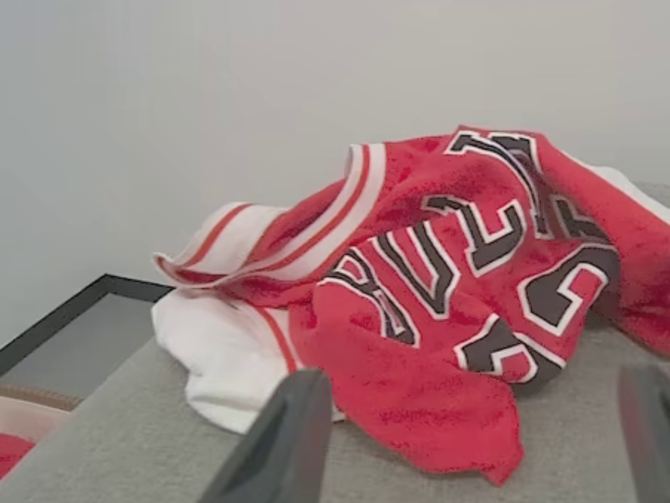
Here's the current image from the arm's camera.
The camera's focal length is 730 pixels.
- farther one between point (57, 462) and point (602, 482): point (57, 462)
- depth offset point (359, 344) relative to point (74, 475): -0.049 meters
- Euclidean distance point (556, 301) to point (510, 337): 0.025 meters
